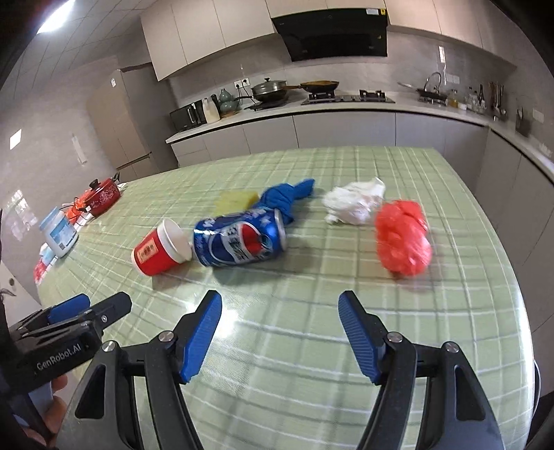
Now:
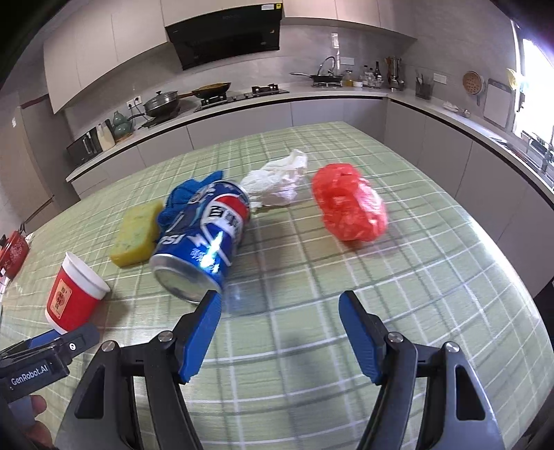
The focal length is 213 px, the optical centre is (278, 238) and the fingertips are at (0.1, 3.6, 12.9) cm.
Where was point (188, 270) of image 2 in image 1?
[257, 261]
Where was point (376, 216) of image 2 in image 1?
[417, 257]
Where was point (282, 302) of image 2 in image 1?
[324, 301]
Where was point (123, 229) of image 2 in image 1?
[219, 207]
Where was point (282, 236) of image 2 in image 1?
[345, 250]
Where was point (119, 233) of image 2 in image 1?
[214, 209]
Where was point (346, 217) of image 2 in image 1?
[393, 251]
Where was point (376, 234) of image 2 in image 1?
[413, 272]
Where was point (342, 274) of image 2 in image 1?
[377, 295]
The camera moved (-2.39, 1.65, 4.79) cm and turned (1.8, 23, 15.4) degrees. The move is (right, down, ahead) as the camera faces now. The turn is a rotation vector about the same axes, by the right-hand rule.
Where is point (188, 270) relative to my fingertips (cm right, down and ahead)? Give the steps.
In image 1: (257, 261)
Lens distortion: too large to triangulate
Depth: about 13.1 cm
Right of the camera: about -6.0 cm
Down from the camera: about 2.2 cm
Offset = (right, down, depth) - fingertips = (-6.0, 2.2, 13.1) - (0.1, 3.6, 12.9) = (-6.1, -1.4, 0.2) cm
If I closed now, would that point be between the fingertips? no
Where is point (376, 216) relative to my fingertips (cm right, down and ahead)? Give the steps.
In image 1: (417, 257)
Lens distortion: too large to triangulate
Depth: about 16.3 cm
Right of the camera: about 8.2 cm
Down from the camera: about -1.8 cm
Offset = (right, down, depth) - fingertips = (8.2, -1.8, 16.3) - (0.1, 3.6, 12.9) = (8.1, -5.4, 3.4) cm
If I closed now, would that point be between the fingertips? no
